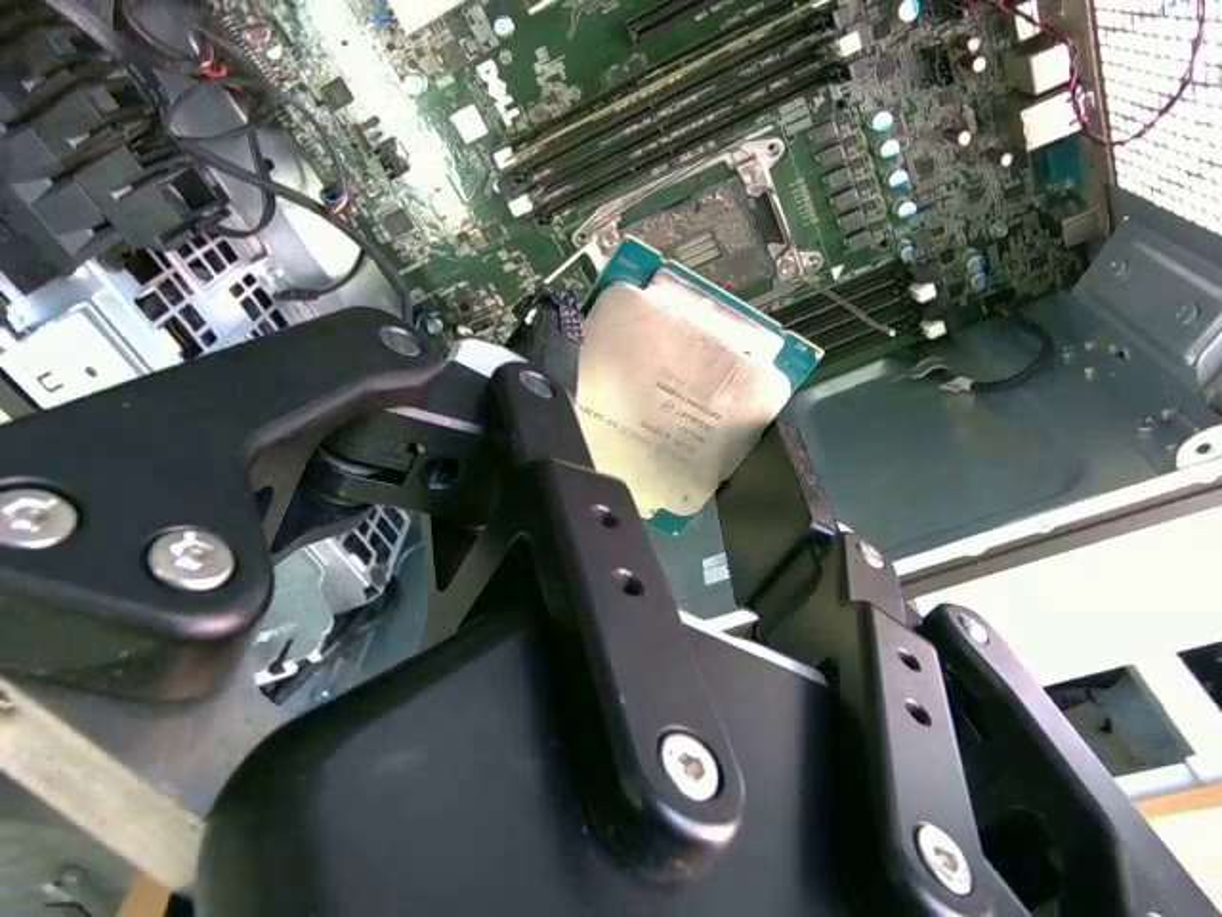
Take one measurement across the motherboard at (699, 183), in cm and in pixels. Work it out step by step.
Real size ≈ 32.6 cm
Endpoints: (346, 183), (1081, 183)
Apparent size = 1081 - 346 = 735 px
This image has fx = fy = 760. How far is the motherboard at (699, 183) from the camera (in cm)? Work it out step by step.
Depth = focal length * real size / apparent size = 760 * 32.6 / 735 = 33.7 cm
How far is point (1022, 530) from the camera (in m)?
0.253
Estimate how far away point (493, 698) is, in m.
0.069
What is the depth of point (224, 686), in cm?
6.7
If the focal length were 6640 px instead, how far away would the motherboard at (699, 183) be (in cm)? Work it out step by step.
Depth = focal length * real size / apparent size = 6640 * 32.6 / 735 = 294.5 cm
